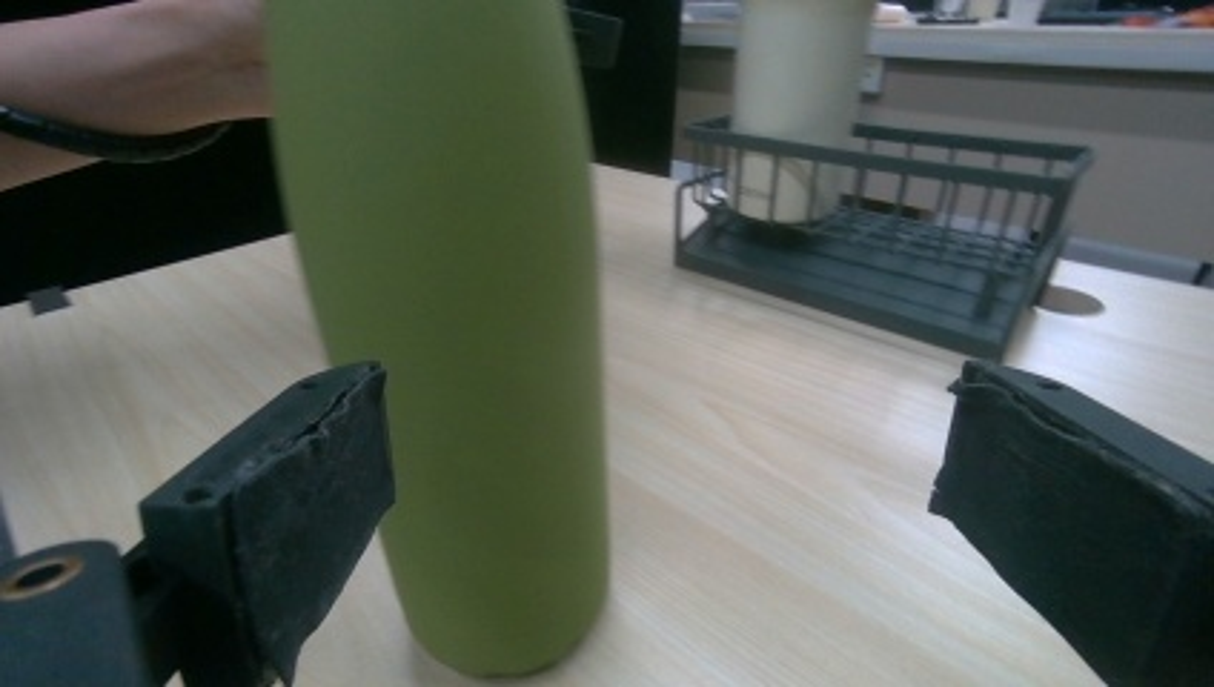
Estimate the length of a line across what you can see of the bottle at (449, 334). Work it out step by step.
True size ≈ 6.4 cm
Opposite edges: (324, 343), (601, 324)
Size in pixels = sqrt((601 - 324)^2 + (343 - 324)^2) = 278 px
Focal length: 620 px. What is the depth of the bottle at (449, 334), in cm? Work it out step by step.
Depth = focal length * true size / size in pixels = 620 * 6.4 / 278 = 14.3 cm
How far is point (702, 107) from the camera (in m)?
1.89
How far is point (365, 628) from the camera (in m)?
0.21
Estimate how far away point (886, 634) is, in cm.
20.1
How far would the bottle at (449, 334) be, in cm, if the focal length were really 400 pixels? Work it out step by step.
Depth = focal length * true size / size in pixels = 400 * 6.4 / 278 = 9.2 cm
